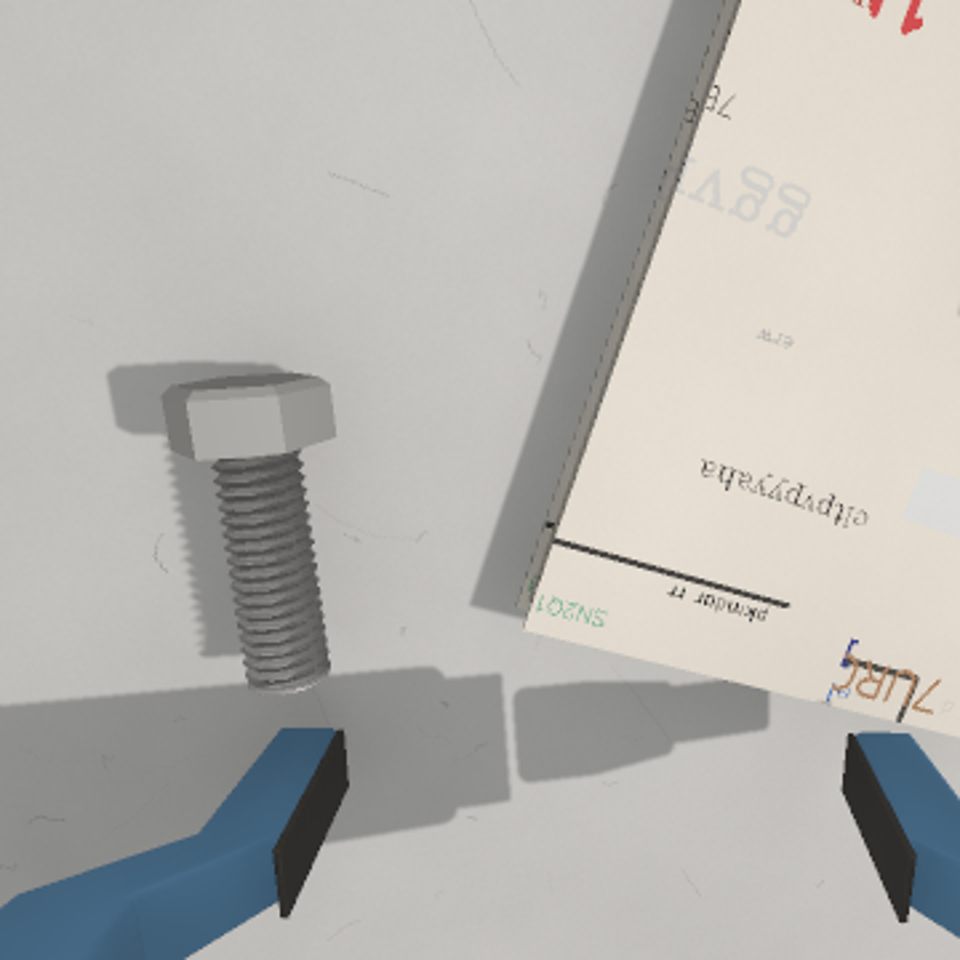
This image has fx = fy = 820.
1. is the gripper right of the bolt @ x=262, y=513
Yes
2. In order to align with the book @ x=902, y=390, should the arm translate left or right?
right
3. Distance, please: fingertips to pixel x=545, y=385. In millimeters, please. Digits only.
61
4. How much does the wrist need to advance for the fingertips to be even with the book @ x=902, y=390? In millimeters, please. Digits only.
14
